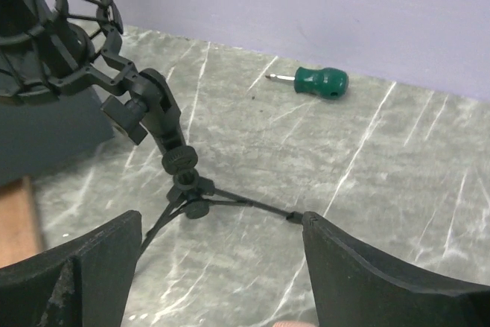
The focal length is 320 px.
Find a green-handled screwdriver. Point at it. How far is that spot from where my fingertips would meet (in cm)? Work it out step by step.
Where the fingertips would meet: pixel (220, 218), depth: about 14.9 cm
Green-handled screwdriver: pixel (322, 82), depth: about 36.7 cm
Forward = object depth - fingertip depth = 36.7 - 14.9 = 21.8 cm
Right of the fingertips: about 10.8 cm
Down from the fingertips: about -12.7 cm
Straight-line distance = sqrt(forward^2 + right^2 + down^2) = sqrt(21.8^2 + 10.8^2 + (-12.7)^2) = 27.4 cm
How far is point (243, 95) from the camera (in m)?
0.40
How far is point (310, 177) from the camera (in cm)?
35.0
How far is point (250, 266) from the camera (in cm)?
31.4
